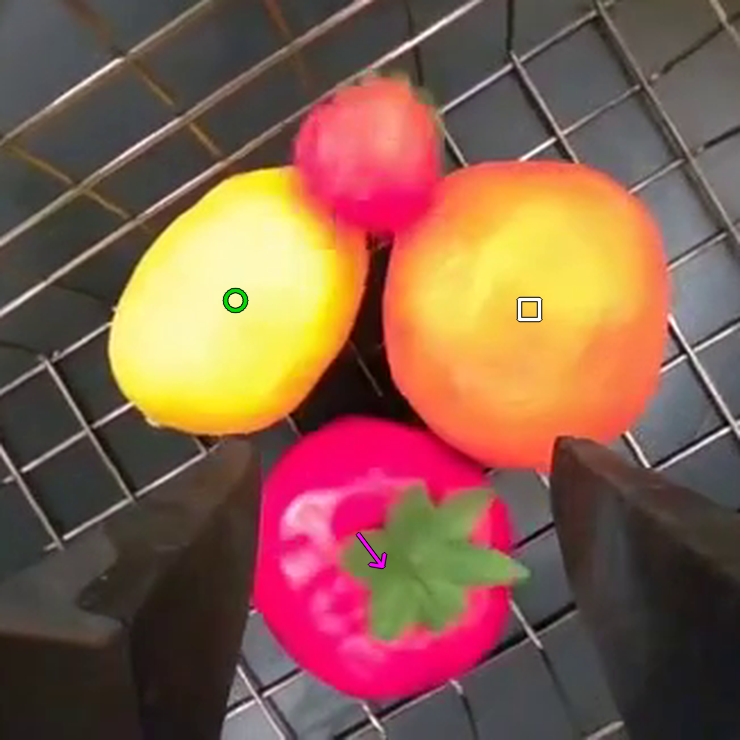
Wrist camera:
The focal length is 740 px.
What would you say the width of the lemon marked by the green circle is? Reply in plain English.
From the image, the width of the lemon marked by the green circle is estimated at 6.8 cm.
